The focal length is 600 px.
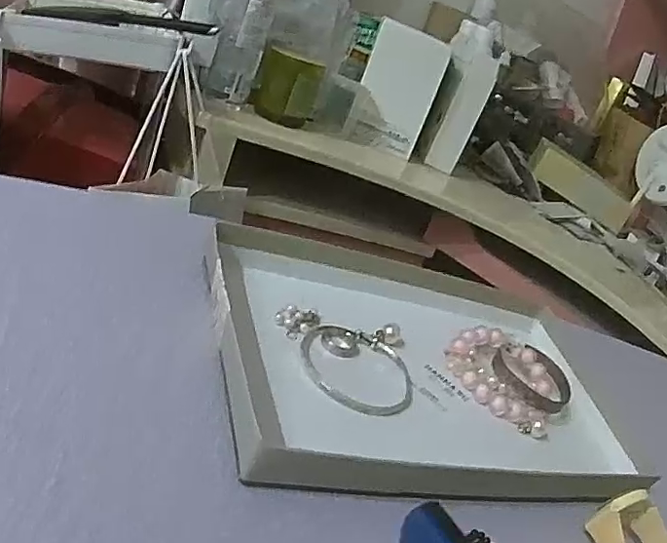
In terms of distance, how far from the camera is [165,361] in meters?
0.287

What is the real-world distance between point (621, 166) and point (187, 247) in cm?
107.2

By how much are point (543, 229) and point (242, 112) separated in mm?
496

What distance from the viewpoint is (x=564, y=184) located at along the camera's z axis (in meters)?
1.062

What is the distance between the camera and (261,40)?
72.0 cm

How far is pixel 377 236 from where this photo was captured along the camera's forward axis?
86.4 centimetres

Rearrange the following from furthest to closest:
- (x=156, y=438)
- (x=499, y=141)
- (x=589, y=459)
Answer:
(x=499, y=141)
(x=589, y=459)
(x=156, y=438)

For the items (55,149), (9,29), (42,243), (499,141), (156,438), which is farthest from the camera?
(499,141)

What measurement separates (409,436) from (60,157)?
53.2cm

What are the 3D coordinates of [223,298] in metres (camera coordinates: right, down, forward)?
(-0.058, 0.014, 0.311)

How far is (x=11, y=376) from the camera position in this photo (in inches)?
9.20

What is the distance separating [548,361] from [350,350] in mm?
172

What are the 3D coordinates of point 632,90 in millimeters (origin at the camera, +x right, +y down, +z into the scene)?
(697, -411, 1189)

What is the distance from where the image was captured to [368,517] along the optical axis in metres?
0.255

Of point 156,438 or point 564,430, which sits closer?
point 156,438

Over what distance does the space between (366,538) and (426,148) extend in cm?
75.1

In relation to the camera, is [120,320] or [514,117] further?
[514,117]

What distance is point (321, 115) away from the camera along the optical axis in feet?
2.738

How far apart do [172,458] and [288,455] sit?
0.163ft

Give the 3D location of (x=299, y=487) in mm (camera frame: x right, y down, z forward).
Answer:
(-12, 94, 253)

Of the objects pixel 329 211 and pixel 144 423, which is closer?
pixel 144 423

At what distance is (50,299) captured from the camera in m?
0.289

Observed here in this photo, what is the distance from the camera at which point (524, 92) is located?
1106 mm
